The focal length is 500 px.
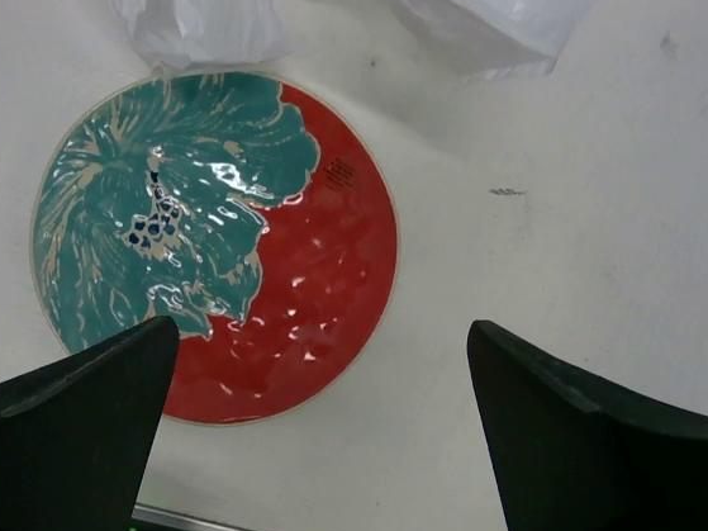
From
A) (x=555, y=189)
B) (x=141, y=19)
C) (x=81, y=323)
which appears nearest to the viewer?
(x=141, y=19)

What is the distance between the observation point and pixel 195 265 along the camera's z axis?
0.306 meters

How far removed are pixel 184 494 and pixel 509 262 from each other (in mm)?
279

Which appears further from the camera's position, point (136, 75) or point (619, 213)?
point (619, 213)

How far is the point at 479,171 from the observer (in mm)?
354

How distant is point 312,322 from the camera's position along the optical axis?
0.322 meters

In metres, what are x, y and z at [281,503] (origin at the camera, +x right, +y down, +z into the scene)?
(-0.050, 0.166, 0.340)

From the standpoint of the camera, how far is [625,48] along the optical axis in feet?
1.219

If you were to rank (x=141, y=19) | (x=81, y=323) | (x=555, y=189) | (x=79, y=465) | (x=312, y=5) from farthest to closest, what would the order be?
(x=555, y=189)
(x=312, y=5)
(x=81, y=323)
(x=141, y=19)
(x=79, y=465)

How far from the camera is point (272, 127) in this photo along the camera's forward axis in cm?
30.4

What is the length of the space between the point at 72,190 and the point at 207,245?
81 mm

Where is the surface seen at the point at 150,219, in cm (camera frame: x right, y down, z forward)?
(-12.4, -2.8, 29.7)

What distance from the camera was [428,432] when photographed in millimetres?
361

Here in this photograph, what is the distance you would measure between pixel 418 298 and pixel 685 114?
0.257 m

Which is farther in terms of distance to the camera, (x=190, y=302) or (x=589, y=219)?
(x=589, y=219)

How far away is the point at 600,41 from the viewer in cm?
36.7

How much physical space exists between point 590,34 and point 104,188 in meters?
0.351

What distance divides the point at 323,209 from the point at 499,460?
8.72 inches

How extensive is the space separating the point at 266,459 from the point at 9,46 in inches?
11.87

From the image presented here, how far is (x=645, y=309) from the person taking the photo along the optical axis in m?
0.395

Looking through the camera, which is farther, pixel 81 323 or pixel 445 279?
pixel 445 279

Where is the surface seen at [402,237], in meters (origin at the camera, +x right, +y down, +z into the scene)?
(0.033, -0.019, 0.344)

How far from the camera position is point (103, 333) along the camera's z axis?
0.289 m
